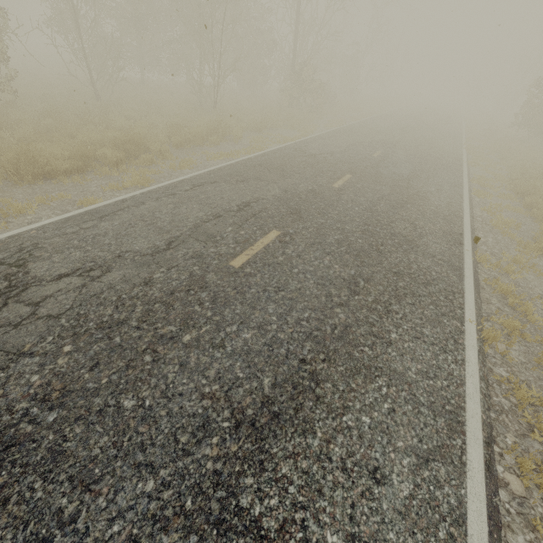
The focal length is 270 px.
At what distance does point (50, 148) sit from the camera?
25.7ft

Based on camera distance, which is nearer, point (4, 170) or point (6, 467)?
point (6, 467)

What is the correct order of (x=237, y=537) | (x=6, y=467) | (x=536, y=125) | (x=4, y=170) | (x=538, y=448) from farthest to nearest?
(x=536, y=125) → (x=4, y=170) → (x=538, y=448) → (x=6, y=467) → (x=237, y=537)

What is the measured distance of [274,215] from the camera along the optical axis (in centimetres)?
612

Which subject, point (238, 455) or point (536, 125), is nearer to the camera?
point (238, 455)

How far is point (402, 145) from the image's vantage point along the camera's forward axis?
46.6 feet

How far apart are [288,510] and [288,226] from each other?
15.1 ft

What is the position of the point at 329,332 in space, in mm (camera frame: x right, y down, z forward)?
(778, 812, 3633)

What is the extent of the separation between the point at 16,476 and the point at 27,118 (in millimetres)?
13006

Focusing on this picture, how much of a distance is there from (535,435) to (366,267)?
9.75 ft

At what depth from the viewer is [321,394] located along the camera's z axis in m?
2.94

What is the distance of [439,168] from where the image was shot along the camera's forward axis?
37.7 ft

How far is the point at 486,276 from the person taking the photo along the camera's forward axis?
5578mm

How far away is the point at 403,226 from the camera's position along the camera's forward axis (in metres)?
6.50

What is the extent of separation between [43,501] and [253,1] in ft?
100

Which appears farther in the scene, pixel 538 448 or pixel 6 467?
pixel 538 448

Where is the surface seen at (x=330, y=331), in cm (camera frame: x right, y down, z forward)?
(79, 80, 365)

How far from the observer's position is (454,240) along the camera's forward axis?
6379mm

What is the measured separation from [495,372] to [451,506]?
2.11 meters

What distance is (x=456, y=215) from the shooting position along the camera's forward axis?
766 cm

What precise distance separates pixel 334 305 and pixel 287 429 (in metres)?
1.93

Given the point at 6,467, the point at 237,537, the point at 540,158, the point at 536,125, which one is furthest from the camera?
the point at 536,125

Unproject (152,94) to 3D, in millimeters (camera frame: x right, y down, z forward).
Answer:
(-8027, -11911, 18281)
